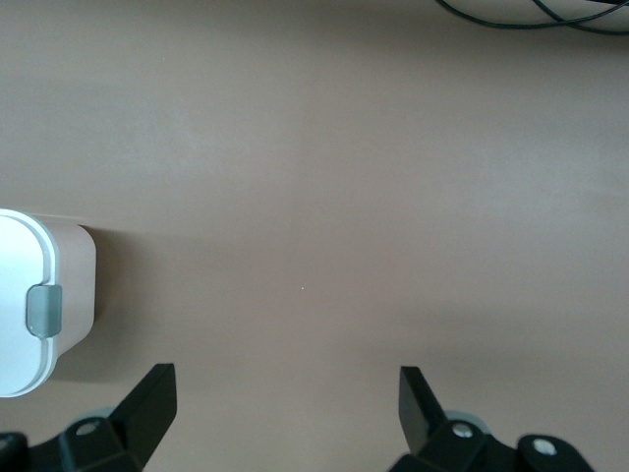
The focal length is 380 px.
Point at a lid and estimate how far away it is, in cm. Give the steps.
Position in the image: (29, 289)
Edges: (30, 216), (30, 389)
Size in pixels = 389 − 216 = 173 px
True size ≈ 21.5 cm
Depth = focal length × true size ÷ size in pixels = 380 × 21.5 ÷ 173 = 47.2 cm
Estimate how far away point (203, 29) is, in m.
0.584
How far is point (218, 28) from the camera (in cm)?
58.4
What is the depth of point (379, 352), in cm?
62.4
